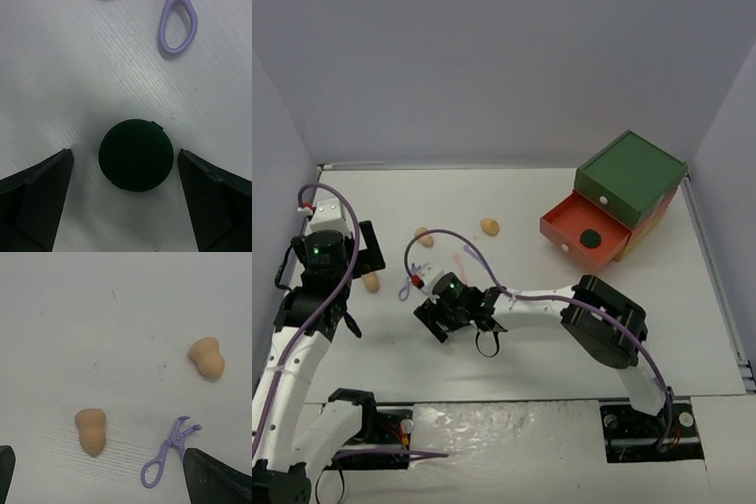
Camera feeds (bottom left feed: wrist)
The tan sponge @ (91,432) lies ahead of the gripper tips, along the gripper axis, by 0.12 meters.
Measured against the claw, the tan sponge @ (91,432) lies left.
